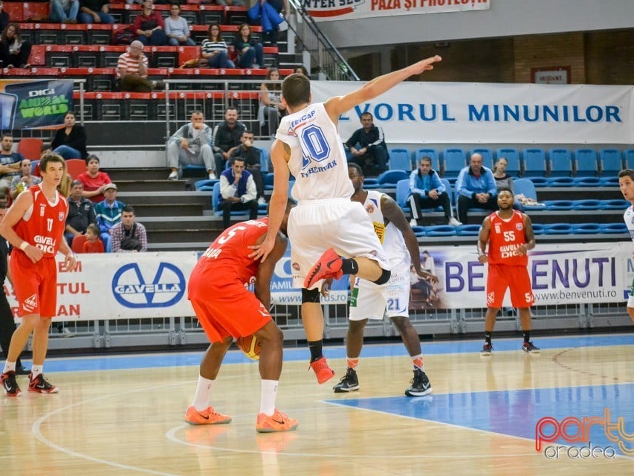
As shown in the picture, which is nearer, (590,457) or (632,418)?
(590,457)

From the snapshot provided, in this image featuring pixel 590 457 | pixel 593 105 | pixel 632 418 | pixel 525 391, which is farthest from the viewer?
pixel 593 105

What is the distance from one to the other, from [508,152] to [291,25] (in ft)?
20.6

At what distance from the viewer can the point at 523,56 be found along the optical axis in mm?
24872

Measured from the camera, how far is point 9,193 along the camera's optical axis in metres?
14.3

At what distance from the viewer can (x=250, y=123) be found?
18513mm

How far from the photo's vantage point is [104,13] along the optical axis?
20833 mm

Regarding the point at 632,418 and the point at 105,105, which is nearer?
the point at 632,418

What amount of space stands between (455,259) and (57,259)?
5878mm

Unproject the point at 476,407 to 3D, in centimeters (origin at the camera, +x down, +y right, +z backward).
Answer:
(131, 123, -731)

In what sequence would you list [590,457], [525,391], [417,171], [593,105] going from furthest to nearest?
[593,105]
[417,171]
[525,391]
[590,457]

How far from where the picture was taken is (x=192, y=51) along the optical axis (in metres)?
20.1

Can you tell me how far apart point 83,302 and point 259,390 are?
4958mm

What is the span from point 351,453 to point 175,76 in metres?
14.5

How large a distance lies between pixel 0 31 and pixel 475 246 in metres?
11.2

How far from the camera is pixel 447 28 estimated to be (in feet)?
72.8

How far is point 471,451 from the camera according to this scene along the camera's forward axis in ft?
18.0

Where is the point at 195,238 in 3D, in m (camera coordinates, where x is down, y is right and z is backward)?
(0.01, -2.07, -15.97)

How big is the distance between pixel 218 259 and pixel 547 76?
19865 millimetres

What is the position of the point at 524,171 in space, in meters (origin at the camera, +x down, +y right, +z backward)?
(-1.38, 4.30, -19.63)

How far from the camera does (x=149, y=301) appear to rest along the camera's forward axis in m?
13.4

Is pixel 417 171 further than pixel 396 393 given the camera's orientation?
Yes

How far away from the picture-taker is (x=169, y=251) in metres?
13.6
